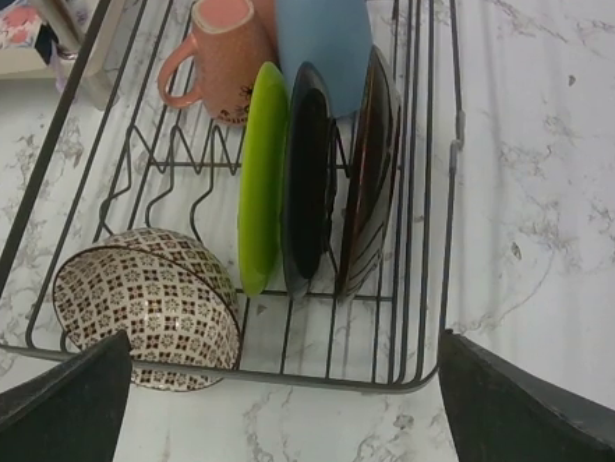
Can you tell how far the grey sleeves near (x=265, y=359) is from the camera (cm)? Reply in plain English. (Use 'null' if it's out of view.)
null
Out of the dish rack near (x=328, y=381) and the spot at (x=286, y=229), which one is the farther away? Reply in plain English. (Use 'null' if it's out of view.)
I'd go with the dish rack near (x=328, y=381).
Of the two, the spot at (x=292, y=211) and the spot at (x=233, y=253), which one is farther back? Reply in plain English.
My answer is the spot at (x=233, y=253).
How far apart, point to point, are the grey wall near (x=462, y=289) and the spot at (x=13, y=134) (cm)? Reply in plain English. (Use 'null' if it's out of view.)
null
